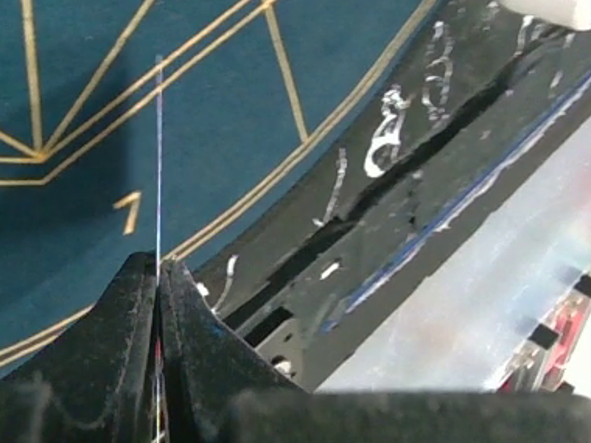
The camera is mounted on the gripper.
- pixel <83, 140> z-depth: 19.4 centimeters.
- Euclidean the playing card @ <159, 154>–pixel <128, 369>: 14.8 centimeters.
- nearest to cam (the playing card @ <159, 154>|pixel <537, 344>): The playing card @ <159, 154>.
- sensor-to-pixel <299, 378> distance: 42.4 centimeters.
- farther item, pixel <437, 375> vs pixel <128, 369>: Pixel <437, 375>.
- pixel <388, 151> distance to camera: 36.6 centimeters.
